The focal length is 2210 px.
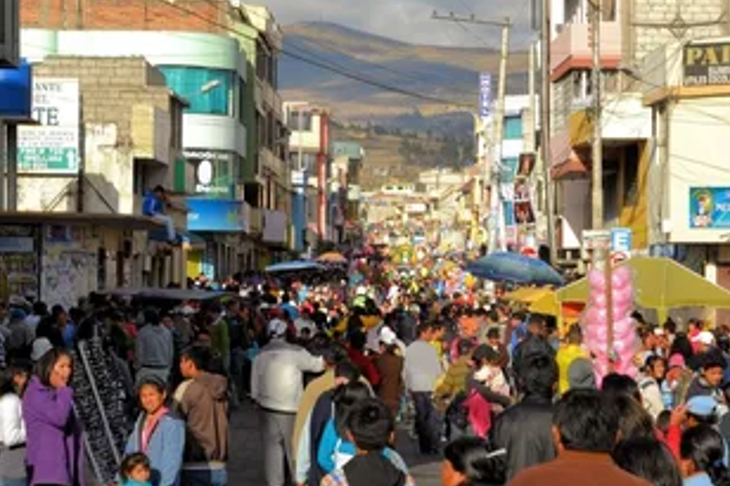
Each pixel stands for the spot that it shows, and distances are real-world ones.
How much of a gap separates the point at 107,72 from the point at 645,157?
20.0 m

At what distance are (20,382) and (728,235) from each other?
30.6 m

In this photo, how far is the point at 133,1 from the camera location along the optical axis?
260 feet

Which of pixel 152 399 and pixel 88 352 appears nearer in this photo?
pixel 152 399

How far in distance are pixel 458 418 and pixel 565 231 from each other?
45972 mm

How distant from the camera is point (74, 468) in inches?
591

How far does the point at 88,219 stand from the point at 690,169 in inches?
492

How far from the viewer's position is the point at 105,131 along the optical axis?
57870 millimetres

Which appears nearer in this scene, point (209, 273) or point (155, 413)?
point (155, 413)

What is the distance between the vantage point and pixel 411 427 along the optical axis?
3224cm

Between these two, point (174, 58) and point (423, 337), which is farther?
point (174, 58)

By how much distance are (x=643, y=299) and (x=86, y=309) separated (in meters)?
10.8

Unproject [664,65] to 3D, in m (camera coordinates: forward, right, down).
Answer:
(48.23, 6.59, -3.91)

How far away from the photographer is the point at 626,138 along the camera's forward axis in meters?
51.7

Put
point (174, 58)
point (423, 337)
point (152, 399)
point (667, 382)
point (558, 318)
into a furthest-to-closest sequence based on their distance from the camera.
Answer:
1. point (174, 58)
2. point (558, 318)
3. point (423, 337)
4. point (667, 382)
5. point (152, 399)

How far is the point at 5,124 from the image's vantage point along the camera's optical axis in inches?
1800

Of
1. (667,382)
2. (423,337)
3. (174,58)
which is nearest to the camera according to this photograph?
(667,382)

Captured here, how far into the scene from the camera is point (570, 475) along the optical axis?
7.22 metres

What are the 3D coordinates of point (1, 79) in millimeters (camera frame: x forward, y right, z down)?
(41282, -6732, -3032)

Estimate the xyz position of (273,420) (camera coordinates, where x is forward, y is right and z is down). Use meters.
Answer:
(21.27, -0.87, 1.71)

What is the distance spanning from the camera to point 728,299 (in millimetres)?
27765

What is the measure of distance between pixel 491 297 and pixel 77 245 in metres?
28.9

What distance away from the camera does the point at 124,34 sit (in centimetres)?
7690
